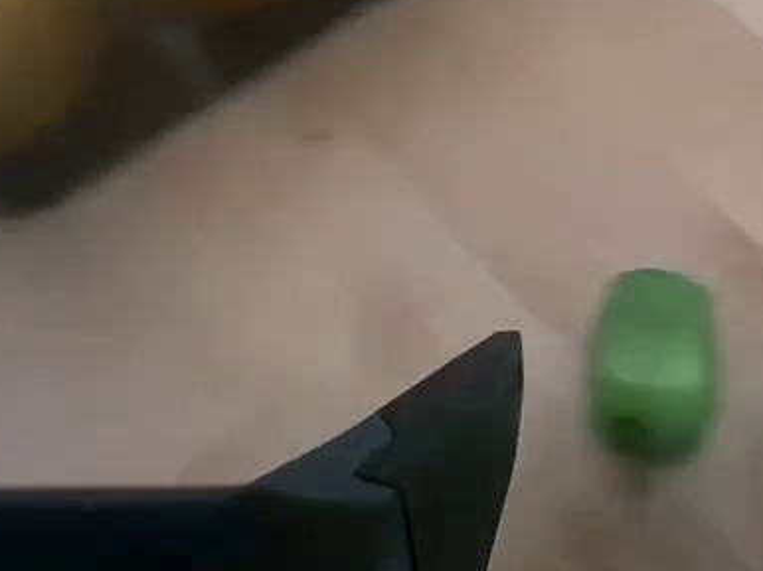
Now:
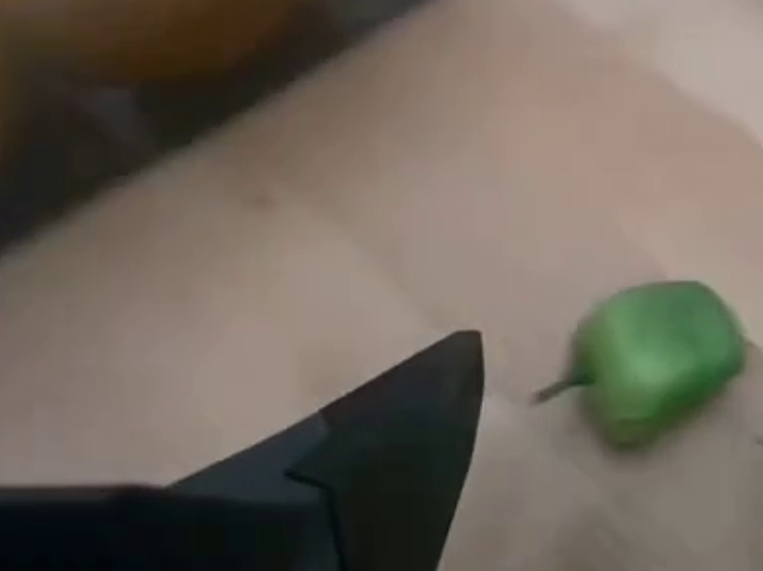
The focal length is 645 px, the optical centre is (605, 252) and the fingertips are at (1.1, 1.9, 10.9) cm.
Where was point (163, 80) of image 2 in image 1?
[226, 13]
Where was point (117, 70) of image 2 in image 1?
[182, 5]
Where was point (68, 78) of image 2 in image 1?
[137, 12]
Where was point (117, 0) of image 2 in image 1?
out of view
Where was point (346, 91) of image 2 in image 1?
[401, 26]
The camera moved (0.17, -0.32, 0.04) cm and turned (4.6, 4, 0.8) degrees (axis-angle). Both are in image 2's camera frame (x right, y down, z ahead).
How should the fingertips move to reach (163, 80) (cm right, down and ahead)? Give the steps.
Match in image 1: (226, 13)
Lens distortion: small, but the point shifts too little to triangulate reliably
Depth by eye ≈ 16.3 cm
Right of the camera = (x − centre x) × depth ÷ focal length = (163 − 605) × 16.3 ÷ 645 = -11.2 cm
Down from the camera = (y − centre y) × depth ÷ focal length = (80 − 252) × 16.3 ÷ 645 = -4.3 cm
From the fingertips = (right, down, depth) − fingertips = (-11.2, -4.3, 16.3) − (1.1, 1.9, 10.9) = (-12.3, -6.2, 5.4) cm
Would closing now pinch that exact spot? no
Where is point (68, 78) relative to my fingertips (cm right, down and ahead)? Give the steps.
Match in image 1: (137, 12)
Lens distortion: small, but the point shifts too little to triangulate reliably
Depth by eye ≈ 14.7 cm
Right of the camera ≈ -12.4 cm
Down from the camera ≈ -4.0 cm
From the fingertips = (right, down, depth) − fingertips = (-12.4, -4.0, 14.7) − (1.1, 1.9, 10.9) = (-13.5, -5.9, 3.8) cm
Would closing now pinch that exact spot? no
